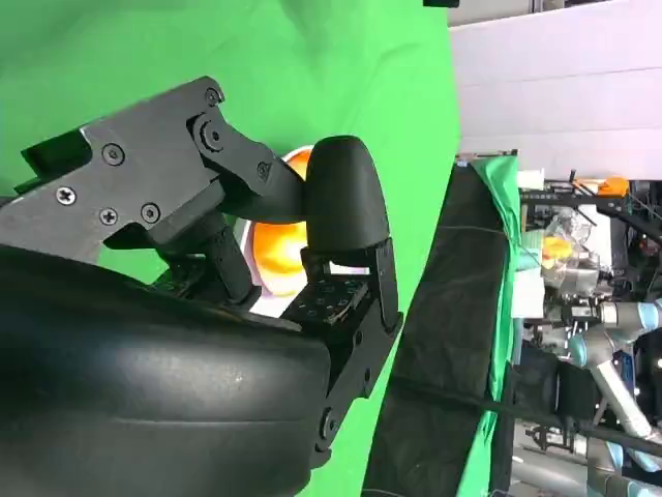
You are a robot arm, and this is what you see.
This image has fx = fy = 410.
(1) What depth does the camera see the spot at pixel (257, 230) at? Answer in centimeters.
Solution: 29.2 cm.
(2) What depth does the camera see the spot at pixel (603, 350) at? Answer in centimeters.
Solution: 104.6 cm.
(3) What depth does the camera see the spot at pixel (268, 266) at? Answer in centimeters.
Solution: 29.9 cm.
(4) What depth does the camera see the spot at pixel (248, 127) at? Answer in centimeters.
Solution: 31.3 cm.
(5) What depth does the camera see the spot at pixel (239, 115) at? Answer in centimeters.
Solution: 30.3 cm.
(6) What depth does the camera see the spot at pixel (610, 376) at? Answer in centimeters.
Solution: 104.6 cm.
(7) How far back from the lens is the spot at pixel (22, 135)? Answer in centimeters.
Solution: 18.2 cm.
